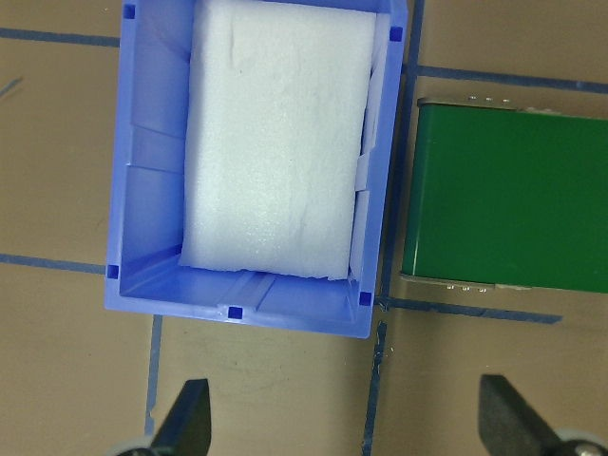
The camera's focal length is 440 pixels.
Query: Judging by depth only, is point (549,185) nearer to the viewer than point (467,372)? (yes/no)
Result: yes
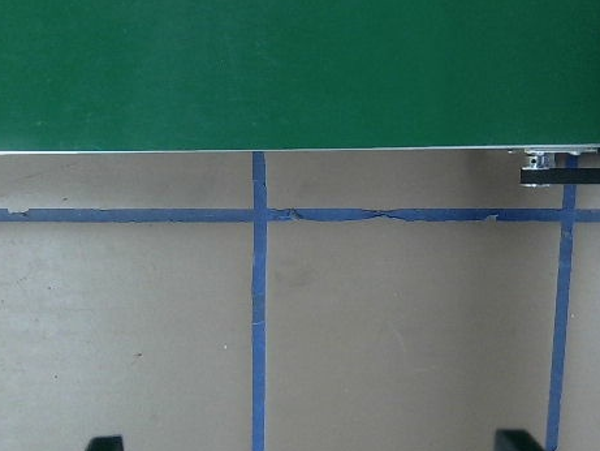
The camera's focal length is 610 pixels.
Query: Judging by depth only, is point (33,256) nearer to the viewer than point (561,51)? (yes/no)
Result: no
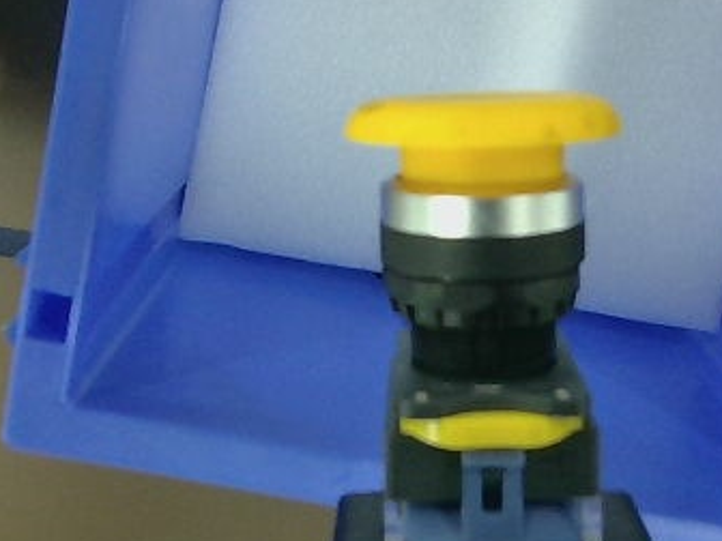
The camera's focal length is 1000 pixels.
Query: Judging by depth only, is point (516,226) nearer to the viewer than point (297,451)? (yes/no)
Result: yes
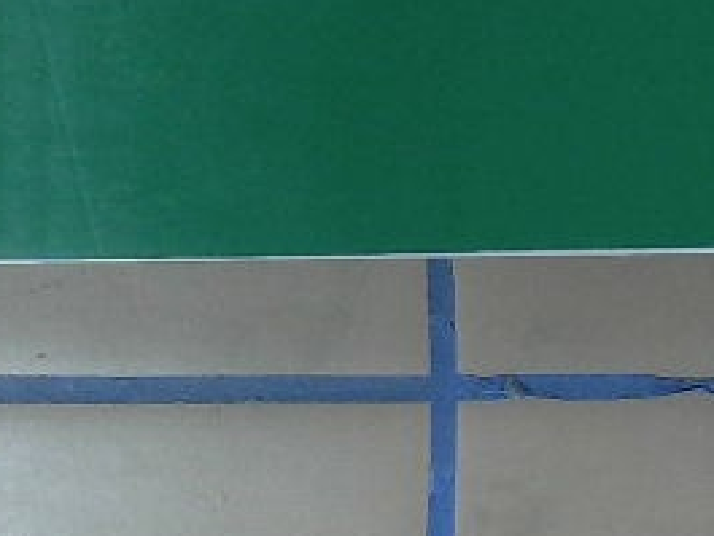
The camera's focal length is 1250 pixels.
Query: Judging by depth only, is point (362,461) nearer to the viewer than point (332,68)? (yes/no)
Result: no
